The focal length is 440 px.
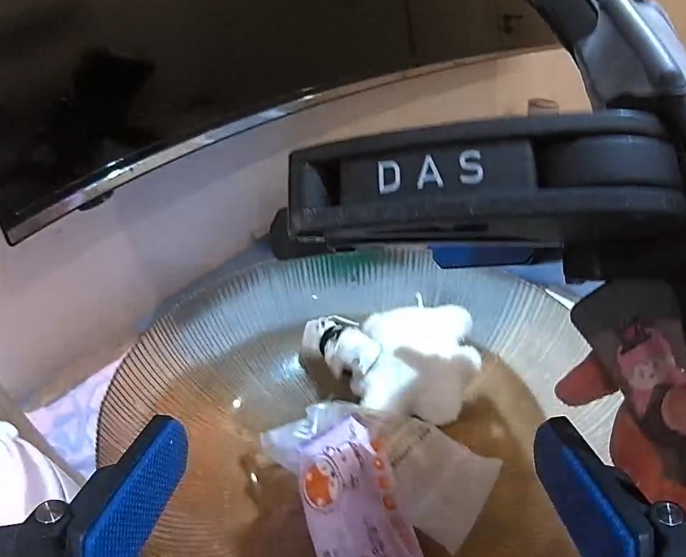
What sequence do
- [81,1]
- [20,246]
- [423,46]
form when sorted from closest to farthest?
[81,1]
[20,246]
[423,46]

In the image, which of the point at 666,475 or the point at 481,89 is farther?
the point at 481,89

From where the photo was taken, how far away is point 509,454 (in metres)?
0.233

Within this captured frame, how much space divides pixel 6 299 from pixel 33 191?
0.493 ft

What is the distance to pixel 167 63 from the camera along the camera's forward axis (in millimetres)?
239

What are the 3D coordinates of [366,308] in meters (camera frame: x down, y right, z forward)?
(0.023, 0.018, 0.336)

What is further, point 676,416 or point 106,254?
point 106,254

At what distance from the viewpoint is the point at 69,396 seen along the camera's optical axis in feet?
0.998

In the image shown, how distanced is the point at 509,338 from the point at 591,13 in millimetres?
237

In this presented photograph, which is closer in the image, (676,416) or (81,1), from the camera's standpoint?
(676,416)

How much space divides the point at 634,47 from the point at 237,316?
0.299 meters

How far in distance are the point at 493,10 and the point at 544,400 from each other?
519 mm

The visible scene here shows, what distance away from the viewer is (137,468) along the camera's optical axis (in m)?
0.081

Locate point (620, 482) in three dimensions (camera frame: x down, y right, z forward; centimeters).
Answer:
(4.2, 5.8, 7.1)

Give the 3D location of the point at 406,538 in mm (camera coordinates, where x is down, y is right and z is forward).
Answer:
(108, 26, 159)

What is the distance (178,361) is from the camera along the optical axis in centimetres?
28.1

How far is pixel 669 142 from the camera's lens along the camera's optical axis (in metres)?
0.063

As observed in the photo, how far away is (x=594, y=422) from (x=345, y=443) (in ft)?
0.469

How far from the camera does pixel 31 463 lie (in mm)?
101

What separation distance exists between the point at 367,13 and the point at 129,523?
0.403 meters

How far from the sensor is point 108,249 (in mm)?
356

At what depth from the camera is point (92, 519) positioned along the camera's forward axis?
0.208 ft

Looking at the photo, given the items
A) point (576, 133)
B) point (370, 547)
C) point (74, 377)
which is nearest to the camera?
point (576, 133)
